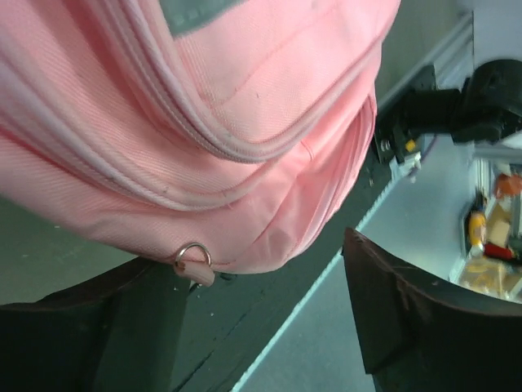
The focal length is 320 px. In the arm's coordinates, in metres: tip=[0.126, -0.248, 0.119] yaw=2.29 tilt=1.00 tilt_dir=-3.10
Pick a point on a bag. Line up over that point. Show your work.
Bag: pixel (171, 130)
Where the gripper would land: (265, 233)
Error right in the picture ~ -0.057 m
Error up in the picture ~ 0.046 m
Picture right, in the arm's axes = (cos(yaw), sin(yaw)) = (cos(2.29), sin(2.29)) = (-0.659, 0.752)
Picture up, in the arm's axes = (-sin(yaw), cos(yaw)) = (-0.752, -0.659)
Move = error right * picture right + error up * picture up = -0.057 * (-0.659, 0.752) + 0.046 * (-0.752, -0.659) = (0.003, -0.073) m
New position = tip + move = (0.126, -0.248) + (0.003, -0.073) = (0.129, -0.321) m
Distance to move = sqrt(0.003**2 + (-0.073)**2) = 0.073 m
Already lined up (within 0.02 m)? 0.073 >= 0.02, so no
